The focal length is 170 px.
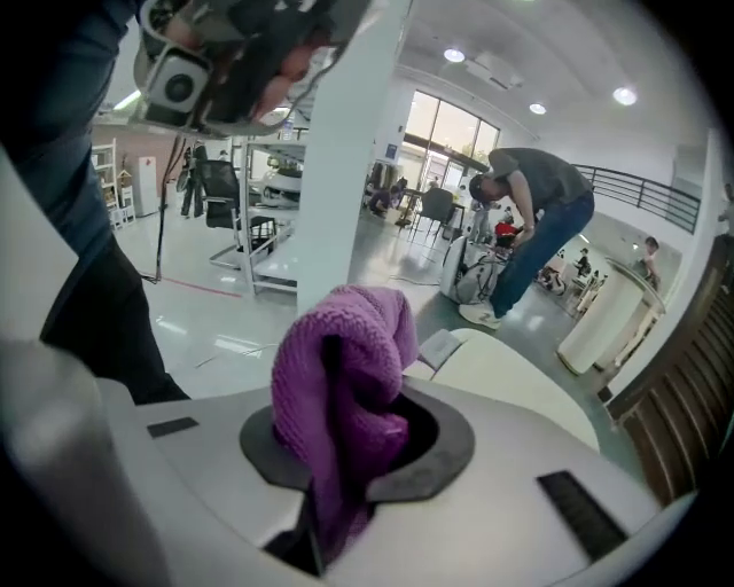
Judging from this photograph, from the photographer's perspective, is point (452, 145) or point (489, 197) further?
point (452, 145)

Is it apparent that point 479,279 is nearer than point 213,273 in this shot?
Yes

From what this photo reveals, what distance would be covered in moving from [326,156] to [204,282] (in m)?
1.515

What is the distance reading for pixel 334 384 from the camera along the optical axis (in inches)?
2.66

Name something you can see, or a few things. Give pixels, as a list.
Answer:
- cloth (342, 394)
- lid (517, 384)

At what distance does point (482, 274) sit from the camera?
3.221 feet

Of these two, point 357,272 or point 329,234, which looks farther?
point 357,272

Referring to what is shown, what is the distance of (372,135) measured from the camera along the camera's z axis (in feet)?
1.823

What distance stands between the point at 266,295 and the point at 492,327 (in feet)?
5.428

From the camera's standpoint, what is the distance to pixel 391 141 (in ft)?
14.101

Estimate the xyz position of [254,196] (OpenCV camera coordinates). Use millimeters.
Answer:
(-923, -776, 1198)

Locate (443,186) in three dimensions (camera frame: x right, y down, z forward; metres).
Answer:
(2.483, -3.298, 4.772)

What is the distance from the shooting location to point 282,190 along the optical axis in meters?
0.962

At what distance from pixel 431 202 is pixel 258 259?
2175mm

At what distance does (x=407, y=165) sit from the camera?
4.647 m

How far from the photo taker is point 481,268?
38.98 inches

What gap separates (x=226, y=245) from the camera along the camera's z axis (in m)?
1.859

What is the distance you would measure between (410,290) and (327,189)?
32.73 inches
